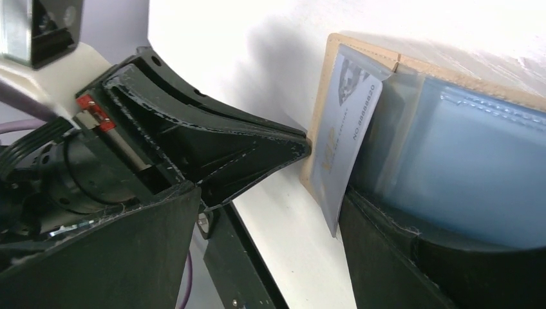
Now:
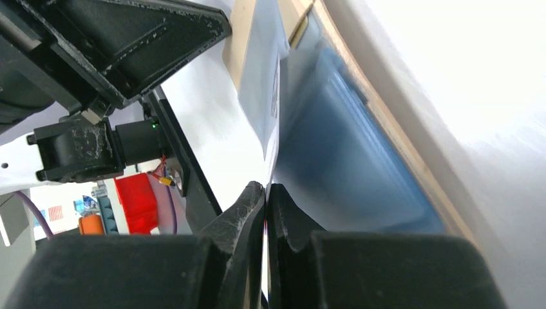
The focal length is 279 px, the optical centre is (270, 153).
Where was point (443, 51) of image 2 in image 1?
out of view
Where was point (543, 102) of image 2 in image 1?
out of view
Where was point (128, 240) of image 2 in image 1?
on the gripper
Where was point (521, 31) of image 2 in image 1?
out of view
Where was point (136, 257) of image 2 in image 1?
on the gripper
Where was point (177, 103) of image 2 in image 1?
hidden
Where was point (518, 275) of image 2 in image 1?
out of view
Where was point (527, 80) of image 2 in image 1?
out of view
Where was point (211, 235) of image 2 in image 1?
on the gripper
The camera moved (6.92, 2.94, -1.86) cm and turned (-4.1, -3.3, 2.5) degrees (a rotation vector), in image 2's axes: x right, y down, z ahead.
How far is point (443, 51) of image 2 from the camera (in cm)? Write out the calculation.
Same point in image 1: out of view, so can't triangulate
Depth ≈ 8.5 cm
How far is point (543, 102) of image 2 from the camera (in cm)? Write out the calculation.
Same point in image 1: out of view, so can't triangulate
Depth ≈ 6.9 cm
